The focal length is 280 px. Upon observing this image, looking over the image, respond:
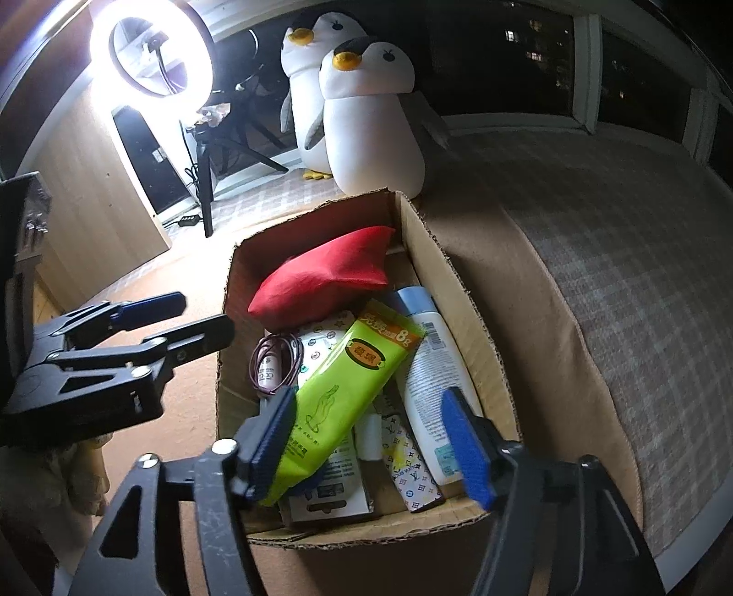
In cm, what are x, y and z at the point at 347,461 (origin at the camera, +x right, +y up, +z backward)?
(-1.3, -9.3, -16.7)

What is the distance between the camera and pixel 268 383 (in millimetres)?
208

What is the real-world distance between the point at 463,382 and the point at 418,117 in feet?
0.833

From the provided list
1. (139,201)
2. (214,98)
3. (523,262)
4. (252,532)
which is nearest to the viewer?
(252,532)

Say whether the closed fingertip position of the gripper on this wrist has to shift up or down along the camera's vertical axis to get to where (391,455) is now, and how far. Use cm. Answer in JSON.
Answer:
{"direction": "down", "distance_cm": 5.1}

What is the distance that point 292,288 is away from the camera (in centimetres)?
20.2

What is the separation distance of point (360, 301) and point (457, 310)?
0.253ft

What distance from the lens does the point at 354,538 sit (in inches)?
4.31

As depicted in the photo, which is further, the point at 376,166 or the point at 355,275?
the point at 376,166

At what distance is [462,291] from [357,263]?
0.251 feet

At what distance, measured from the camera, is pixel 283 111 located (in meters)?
0.367

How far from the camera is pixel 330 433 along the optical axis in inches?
6.09

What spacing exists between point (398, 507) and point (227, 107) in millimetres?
556

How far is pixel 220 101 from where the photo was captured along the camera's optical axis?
12.43 inches

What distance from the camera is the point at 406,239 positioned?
0.847 feet

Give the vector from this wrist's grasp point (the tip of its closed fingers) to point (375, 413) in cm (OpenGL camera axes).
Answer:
(0.4, -2.6, -5.1)

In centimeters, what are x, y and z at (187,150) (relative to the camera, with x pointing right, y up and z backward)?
(-34.6, 32.3, -39.1)

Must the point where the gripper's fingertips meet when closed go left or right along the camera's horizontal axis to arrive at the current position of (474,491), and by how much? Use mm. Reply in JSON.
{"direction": "right", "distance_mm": 32}

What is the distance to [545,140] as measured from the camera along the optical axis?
388 millimetres

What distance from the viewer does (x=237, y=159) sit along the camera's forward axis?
47.6cm

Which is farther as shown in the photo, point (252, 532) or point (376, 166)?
point (376, 166)

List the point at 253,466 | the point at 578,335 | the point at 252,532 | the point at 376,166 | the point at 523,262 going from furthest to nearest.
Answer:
the point at 376,166 → the point at 523,262 → the point at 578,335 → the point at 252,532 → the point at 253,466

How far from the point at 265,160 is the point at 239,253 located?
0.973 feet

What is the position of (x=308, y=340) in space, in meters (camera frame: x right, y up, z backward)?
(-0.044, -0.017, -0.207)

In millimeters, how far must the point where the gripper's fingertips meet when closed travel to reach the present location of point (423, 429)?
54

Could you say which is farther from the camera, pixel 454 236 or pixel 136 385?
pixel 454 236

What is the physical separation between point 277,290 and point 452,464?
17.1 centimetres
